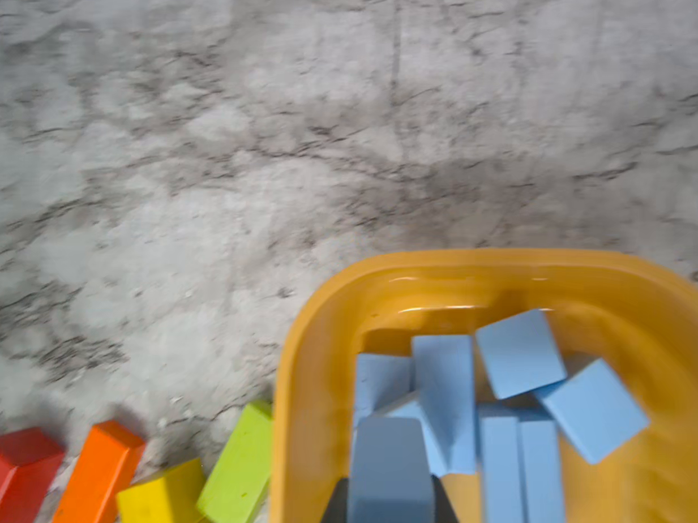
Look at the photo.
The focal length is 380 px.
Set the gripper width for the blue block near column 592, row 407: how wide is it (m)?
Answer:
0.031
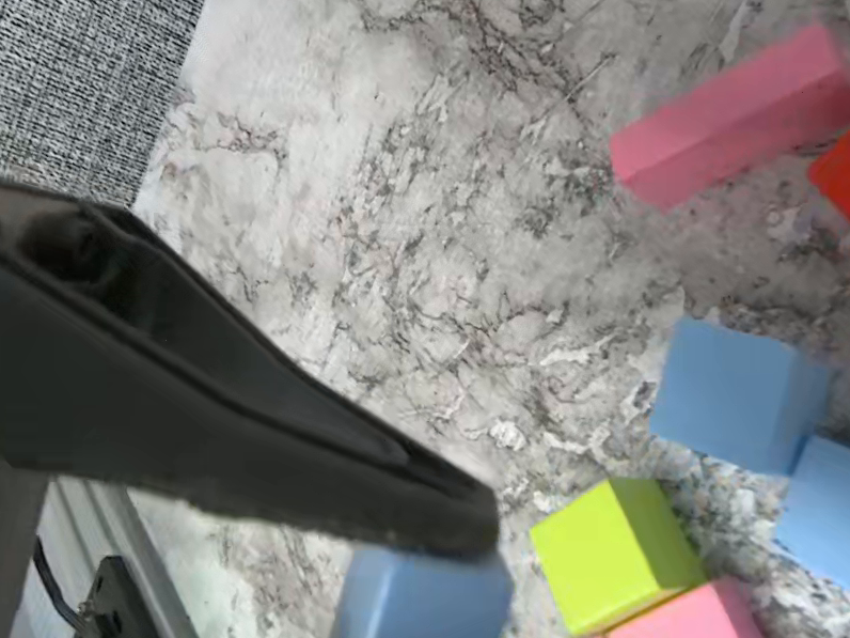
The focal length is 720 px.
Set the gripper width for the pink brick near column 788, row 98: how wide is it (m)?
Answer:
0.028
